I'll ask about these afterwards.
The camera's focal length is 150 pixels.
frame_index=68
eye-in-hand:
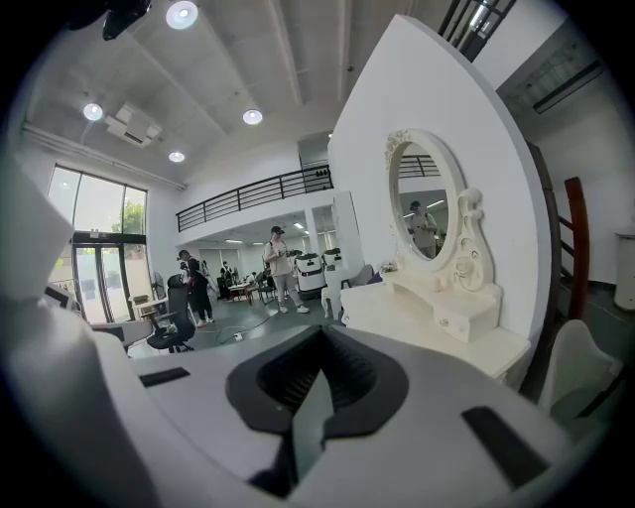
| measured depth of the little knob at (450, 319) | 34 centimeters |
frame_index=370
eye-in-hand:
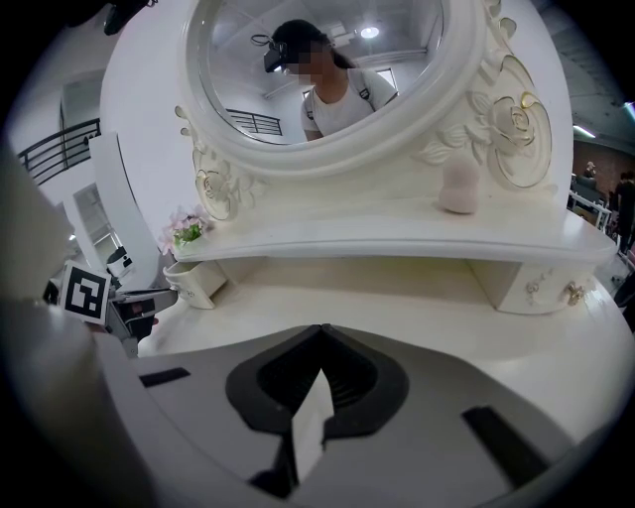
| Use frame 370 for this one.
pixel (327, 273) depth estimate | 23 centimeters |
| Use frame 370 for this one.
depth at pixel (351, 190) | 20 centimeters |
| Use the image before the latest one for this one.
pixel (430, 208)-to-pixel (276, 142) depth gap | 356 centimeters |
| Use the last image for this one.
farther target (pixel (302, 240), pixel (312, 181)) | pixel (312, 181) |
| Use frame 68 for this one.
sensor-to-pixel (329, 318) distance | 218 centimeters |
